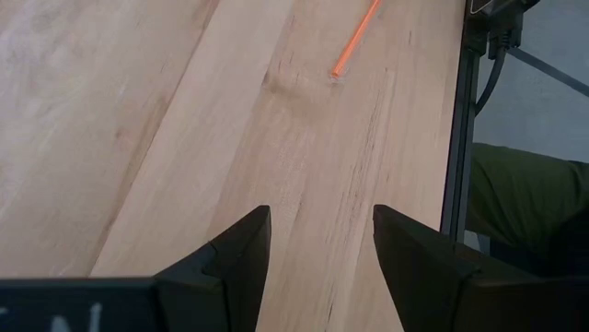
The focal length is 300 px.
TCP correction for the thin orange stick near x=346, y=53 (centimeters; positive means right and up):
2.7, 6.0
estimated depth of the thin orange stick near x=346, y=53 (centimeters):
22.5
